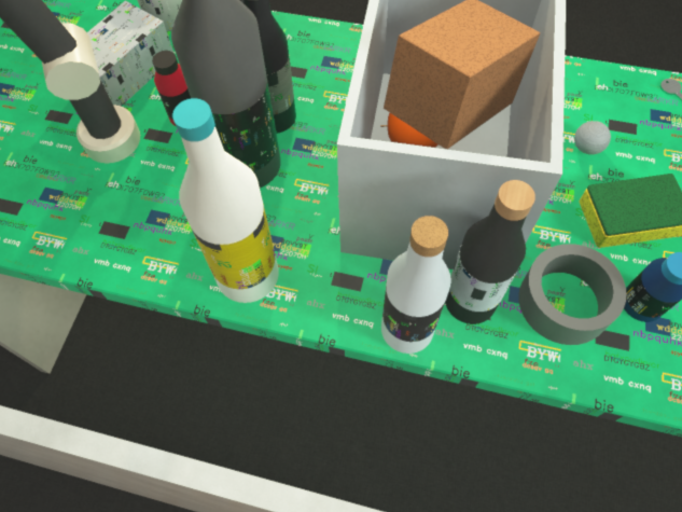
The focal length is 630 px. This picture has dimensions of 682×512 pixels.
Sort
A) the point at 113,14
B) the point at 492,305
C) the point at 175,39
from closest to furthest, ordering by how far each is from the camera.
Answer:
the point at 175,39
the point at 492,305
the point at 113,14

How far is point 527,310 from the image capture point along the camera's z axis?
71.2 centimetres

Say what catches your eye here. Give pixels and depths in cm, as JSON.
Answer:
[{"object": "bottle", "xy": [660, 287], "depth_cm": 66.0}, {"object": "box", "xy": [127, 50], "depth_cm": 82.9}]

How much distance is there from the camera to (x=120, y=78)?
842 millimetres

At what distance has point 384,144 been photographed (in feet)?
1.865

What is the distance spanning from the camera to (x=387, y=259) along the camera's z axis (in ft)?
2.497

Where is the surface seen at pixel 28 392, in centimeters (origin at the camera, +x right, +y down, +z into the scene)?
(-67.6, 29.6, 134.1)

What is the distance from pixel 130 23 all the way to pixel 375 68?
36.6cm

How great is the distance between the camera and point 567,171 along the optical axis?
0.814 m

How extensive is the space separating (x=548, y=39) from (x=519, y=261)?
0.240m

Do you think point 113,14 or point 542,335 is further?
point 113,14

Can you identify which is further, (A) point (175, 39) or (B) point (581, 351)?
(B) point (581, 351)

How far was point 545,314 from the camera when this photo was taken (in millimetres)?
677

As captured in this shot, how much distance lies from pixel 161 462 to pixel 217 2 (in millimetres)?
405

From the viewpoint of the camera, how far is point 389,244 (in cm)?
72.5

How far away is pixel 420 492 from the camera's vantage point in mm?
1246

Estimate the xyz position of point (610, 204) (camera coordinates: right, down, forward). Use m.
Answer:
(0.318, -0.061, 0.749)

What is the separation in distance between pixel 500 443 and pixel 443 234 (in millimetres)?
898
